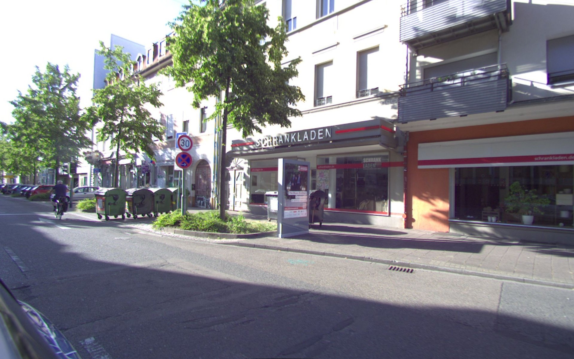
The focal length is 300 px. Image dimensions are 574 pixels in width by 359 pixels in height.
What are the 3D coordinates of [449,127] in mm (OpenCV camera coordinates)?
(5993, -1762, 10708)

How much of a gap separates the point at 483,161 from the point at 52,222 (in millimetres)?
16500

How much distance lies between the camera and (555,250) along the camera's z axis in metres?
7.79

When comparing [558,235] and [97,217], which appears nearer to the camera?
[558,235]

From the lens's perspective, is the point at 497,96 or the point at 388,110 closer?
the point at 497,96

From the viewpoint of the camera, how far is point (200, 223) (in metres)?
9.97

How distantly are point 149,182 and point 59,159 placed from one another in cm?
1082

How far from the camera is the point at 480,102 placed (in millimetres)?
8922

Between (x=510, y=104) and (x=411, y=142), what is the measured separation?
3.44 m

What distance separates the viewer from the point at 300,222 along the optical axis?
9835 millimetres

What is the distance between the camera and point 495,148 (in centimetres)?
970

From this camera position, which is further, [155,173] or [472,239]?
[155,173]

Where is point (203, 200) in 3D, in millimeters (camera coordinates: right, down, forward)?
(-5666, 1531, 21459)

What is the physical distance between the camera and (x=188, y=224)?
10.1 m

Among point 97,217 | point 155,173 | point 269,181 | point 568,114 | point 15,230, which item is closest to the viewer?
point 568,114

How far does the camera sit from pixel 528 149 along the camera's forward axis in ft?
30.0

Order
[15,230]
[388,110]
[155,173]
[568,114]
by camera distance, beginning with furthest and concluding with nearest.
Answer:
[155,173], [388,110], [15,230], [568,114]

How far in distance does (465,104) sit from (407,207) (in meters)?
4.13

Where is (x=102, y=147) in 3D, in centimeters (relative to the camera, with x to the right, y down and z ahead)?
(-2146, -354, 3559)

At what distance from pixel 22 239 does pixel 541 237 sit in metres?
14.7

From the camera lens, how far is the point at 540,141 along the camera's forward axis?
8.96 meters

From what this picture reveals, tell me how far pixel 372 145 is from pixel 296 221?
4198 millimetres

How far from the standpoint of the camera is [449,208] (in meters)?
10.6
